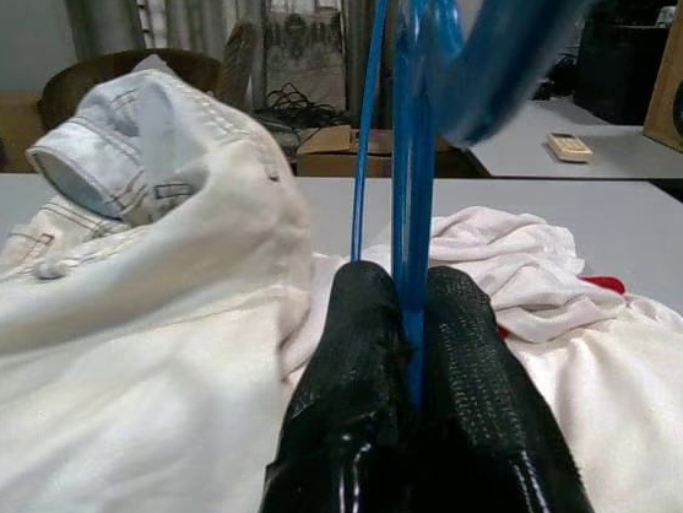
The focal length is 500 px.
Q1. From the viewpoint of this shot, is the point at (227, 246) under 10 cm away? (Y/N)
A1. N.

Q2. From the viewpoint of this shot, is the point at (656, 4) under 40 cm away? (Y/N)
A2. N.

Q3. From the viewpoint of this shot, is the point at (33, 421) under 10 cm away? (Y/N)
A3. N.

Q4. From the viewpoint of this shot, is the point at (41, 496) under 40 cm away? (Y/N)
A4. Y.

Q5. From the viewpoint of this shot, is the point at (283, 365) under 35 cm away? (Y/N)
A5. Y.

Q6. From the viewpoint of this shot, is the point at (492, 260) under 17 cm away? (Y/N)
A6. N.

